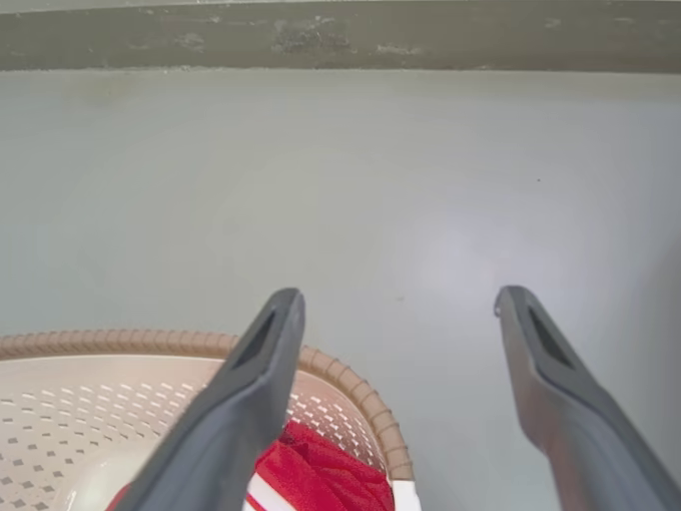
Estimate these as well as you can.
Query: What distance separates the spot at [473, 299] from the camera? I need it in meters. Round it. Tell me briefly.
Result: The spot at [473, 299] sits about 0.36 m away.
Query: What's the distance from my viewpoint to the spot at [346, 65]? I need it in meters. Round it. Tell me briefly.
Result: About 0.51 m from the camera.
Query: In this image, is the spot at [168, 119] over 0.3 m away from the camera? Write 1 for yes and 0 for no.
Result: 1
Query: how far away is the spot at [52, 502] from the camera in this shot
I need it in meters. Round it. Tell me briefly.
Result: The camera is 0.34 m from the spot at [52, 502].
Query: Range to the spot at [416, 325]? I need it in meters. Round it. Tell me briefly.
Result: 0.36 m or so.
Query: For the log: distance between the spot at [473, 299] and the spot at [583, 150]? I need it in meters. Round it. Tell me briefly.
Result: 0.17 m or so.
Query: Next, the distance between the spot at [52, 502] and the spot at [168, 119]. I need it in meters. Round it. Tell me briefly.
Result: About 0.36 m.
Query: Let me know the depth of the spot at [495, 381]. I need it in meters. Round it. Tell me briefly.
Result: Depth: 0.33 m.
